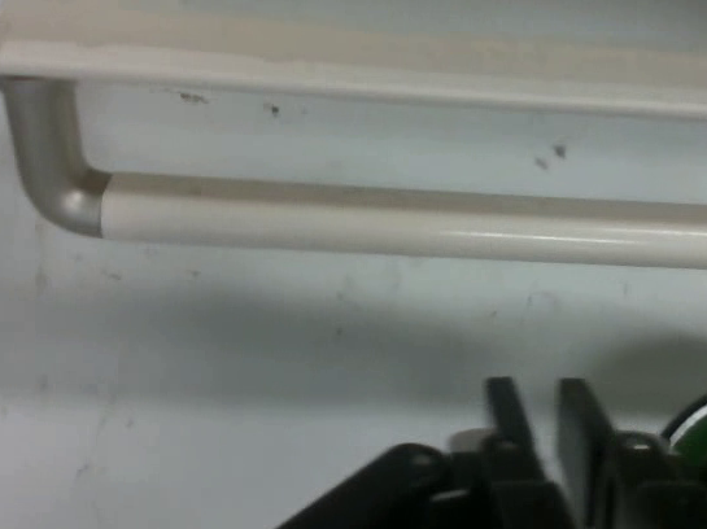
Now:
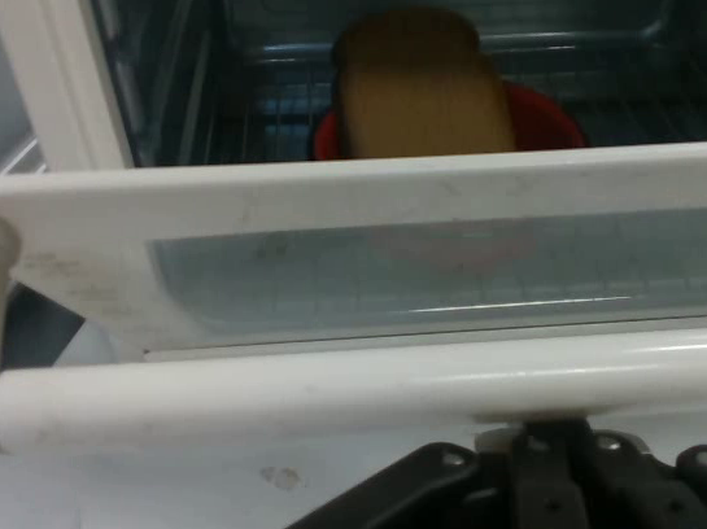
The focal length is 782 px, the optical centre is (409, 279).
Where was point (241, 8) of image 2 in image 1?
out of view
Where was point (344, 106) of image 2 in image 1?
out of view
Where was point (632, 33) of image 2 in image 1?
out of view
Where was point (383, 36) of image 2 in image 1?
out of view
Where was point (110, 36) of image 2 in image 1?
out of view
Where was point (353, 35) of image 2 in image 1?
out of view
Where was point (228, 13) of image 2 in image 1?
out of view
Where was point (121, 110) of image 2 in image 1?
out of view
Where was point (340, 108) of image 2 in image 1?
out of view
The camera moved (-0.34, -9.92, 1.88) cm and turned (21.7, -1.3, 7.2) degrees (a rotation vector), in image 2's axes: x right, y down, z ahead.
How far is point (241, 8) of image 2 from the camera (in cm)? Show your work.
Match in image 1: out of view, so can't triangulate
Depth ≈ 62.9 cm
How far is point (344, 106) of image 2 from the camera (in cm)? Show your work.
Match in image 1: out of view, so can't triangulate
Depth ≈ 44.2 cm
